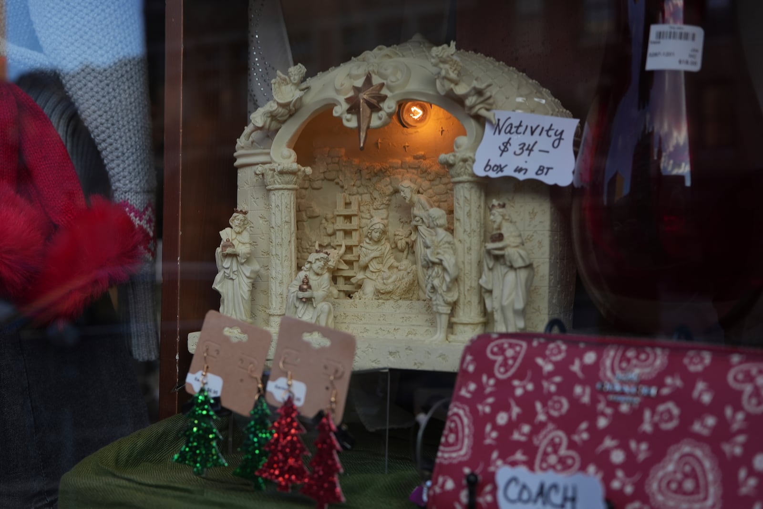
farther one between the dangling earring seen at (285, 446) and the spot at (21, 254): the spot at (21, 254)
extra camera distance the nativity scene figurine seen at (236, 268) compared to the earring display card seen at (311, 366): 0.154 m
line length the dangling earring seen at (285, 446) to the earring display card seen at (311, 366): 0.044 m
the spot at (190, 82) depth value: 0.856 m
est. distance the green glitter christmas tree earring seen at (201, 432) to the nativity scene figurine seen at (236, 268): 0.147 m
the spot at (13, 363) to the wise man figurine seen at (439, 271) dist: 0.289 m
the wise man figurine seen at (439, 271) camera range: 0.755 m
